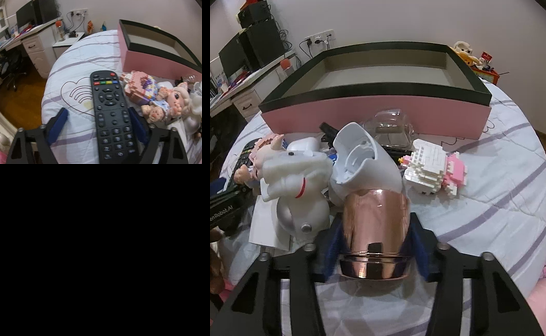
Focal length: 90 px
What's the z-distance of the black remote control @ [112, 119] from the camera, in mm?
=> 93 mm
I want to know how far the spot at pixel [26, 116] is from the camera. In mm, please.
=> 705 mm
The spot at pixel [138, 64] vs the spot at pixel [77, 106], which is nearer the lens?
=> The spot at pixel [77, 106]
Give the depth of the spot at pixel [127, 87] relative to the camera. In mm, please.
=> 111 mm
